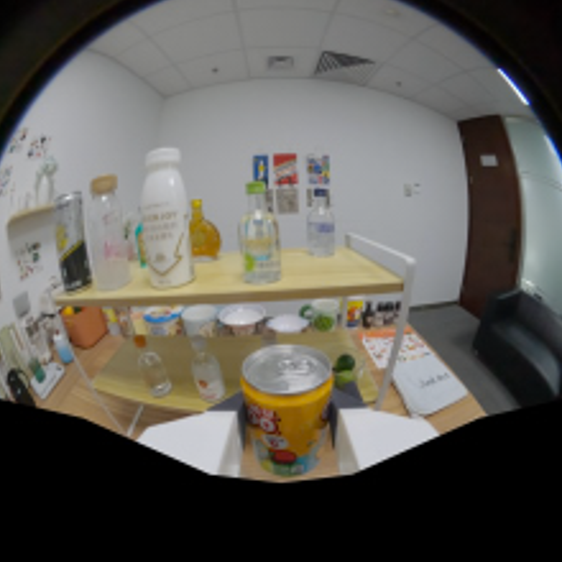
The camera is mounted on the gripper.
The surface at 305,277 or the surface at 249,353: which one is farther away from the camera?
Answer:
The surface at 249,353
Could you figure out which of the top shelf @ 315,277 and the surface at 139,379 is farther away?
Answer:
The surface at 139,379
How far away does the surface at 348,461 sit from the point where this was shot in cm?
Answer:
6.1 centimetres
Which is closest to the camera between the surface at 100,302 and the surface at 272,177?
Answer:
The surface at 100,302
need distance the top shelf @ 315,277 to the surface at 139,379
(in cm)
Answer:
32.8 centimetres
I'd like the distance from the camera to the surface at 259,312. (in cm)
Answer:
71.1 centimetres
